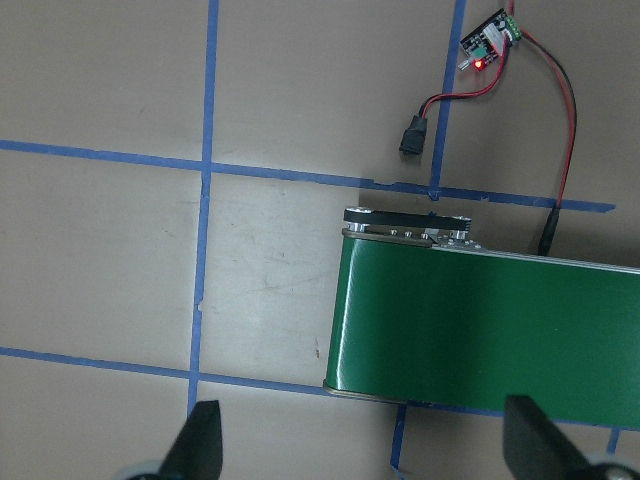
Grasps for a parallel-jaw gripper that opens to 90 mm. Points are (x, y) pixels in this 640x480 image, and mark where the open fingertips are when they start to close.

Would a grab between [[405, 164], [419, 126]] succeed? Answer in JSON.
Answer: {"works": false, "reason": "finger_hits_object"}

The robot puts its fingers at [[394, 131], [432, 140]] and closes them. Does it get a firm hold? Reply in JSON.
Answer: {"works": true}

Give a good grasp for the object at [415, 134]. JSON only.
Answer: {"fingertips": [[392, 130], [434, 140]]}

